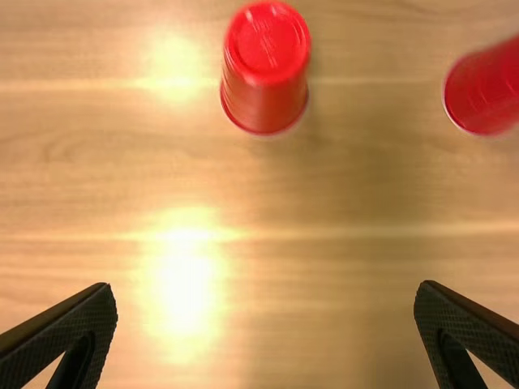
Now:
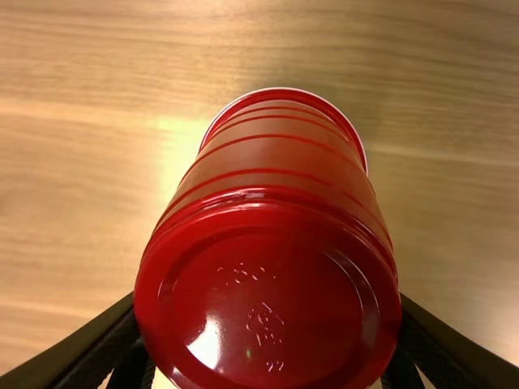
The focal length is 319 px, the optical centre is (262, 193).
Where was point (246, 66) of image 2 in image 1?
hidden
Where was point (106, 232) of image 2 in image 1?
[148, 163]
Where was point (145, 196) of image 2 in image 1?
[177, 132]
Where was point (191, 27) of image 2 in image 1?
[203, 24]
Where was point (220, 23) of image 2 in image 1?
[220, 20]
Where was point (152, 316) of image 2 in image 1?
moved
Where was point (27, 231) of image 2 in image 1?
[88, 171]
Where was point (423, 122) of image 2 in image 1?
[347, 62]
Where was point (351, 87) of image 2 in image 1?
hidden
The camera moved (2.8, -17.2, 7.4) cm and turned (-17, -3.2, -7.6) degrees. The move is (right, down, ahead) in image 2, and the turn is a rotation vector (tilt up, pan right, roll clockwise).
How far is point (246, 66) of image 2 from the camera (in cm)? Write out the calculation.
In image 1: hidden, so can't triangulate
Depth ~ 20.0 cm
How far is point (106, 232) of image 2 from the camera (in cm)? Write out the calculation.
In image 1: (148, 163)
Lens distortion: small
Without the rotation = (148, 163) rotated by (17, 3.2, 7.6) degrees = (171, 48)
Disparity in y = 48 - 232 = -184 px
Pixels from centre = 48 - 193 = -145 px
Depth = (focal length * move down - pixels from centre * move ahead) / disparity = (319 * (-17.2) - (-145) * 7.4) / (-184) = (-5486.8 - (-1073)) / (-184) = -4413.8 / (-184) = 24.0 cm
